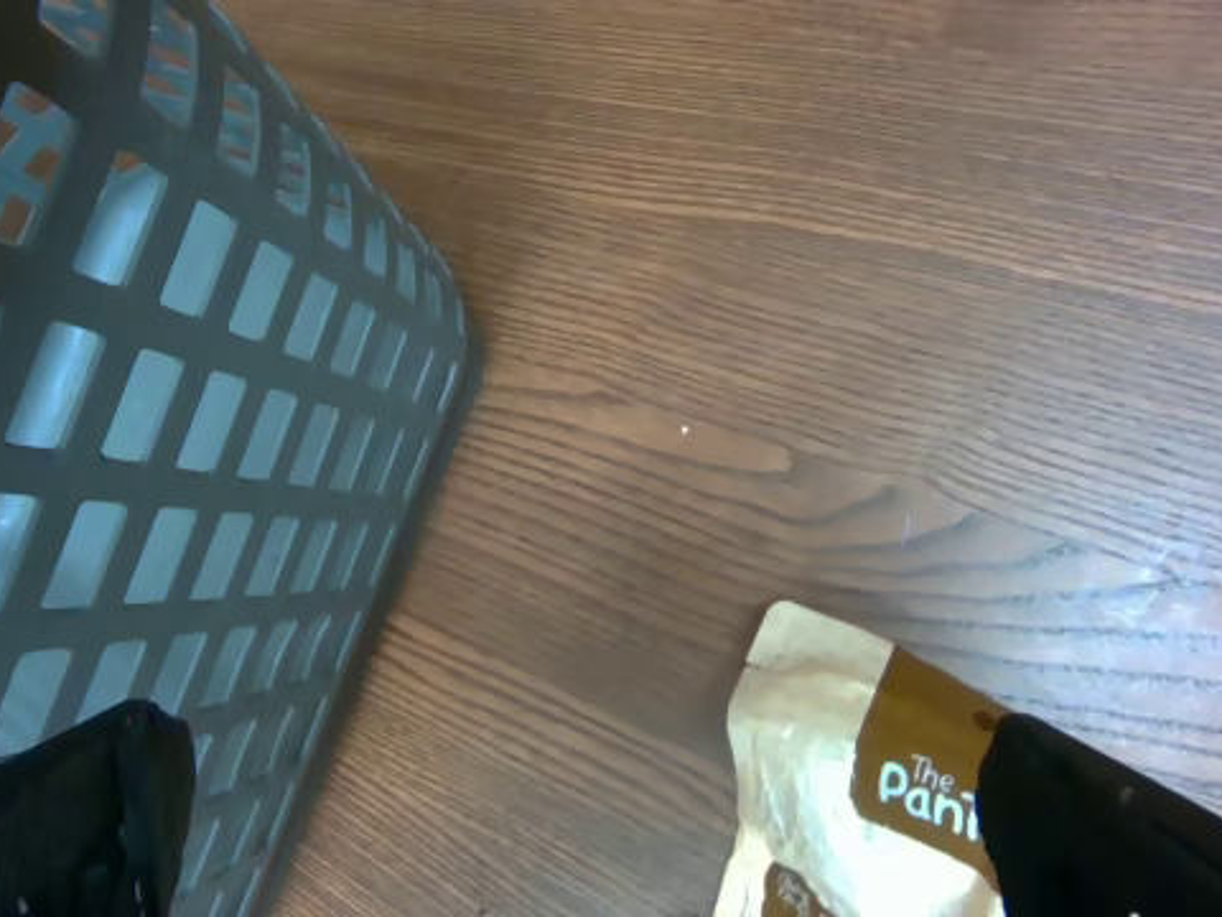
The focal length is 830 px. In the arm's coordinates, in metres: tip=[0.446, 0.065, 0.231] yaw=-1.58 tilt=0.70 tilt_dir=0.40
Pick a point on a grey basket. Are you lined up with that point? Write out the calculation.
Grey basket: pixel (120, 360)
Where the gripper would land if it went straight down: (761, 659)
Offset right in the picture: about -0.115 m
Offset up in the picture: about 0.068 m
Picture right, in the arm's axes = (cos(yaw), sin(yaw)) = (cos(-1.58), sin(-1.58)) = (-0.009, -1.000)
Picture up, in the arm's axes = (-sin(yaw), cos(yaw)) = (1.000, -0.009)
Move = offset right * picture right + offset up * picture up = -0.115 * (-0.009, -1.000) + 0.068 * (1.000, -0.009) = (0.069, 0.114) m
Goal = tip + move = (0.446, 0.065) + (0.069, 0.114) = (0.515, 0.179) m
Length of the move = sqrt(0.069^2 + 0.114^2) = 0.133 m
Lined up (within 0.02 m)? 0.133 >= 0.02, so no
